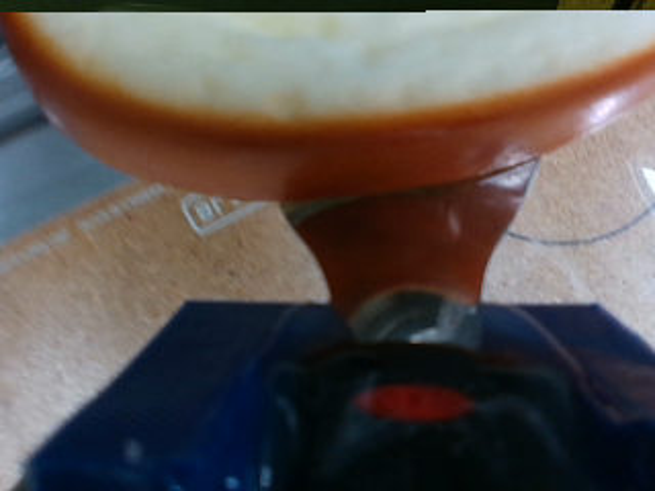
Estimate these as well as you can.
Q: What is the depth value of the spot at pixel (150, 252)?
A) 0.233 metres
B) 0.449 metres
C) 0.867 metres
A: A) 0.233 metres
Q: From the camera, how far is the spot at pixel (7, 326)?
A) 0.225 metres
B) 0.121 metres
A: A) 0.225 metres
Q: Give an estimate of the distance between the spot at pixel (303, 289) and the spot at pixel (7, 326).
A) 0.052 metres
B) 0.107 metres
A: B) 0.107 metres
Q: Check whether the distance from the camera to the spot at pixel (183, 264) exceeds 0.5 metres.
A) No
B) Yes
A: A) No
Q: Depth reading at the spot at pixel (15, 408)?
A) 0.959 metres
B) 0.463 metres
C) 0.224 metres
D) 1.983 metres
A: C) 0.224 metres
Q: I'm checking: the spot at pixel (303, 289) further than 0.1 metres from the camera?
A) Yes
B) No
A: A) Yes
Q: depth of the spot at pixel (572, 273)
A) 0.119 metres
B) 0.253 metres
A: B) 0.253 metres
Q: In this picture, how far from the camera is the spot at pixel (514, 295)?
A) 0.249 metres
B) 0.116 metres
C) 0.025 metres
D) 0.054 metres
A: A) 0.249 metres
